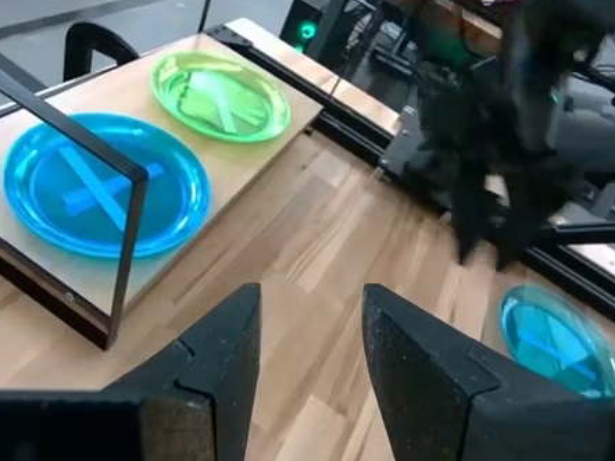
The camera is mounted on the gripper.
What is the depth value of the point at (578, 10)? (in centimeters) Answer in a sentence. The point at (578, 10) sits 28.8cm from the camera.
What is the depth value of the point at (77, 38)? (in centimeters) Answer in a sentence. The point at (77, 38) sits 51.8cm from the camera.
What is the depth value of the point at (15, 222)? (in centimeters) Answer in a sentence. The point at (15, 222) sits 30.8cm from the camera.
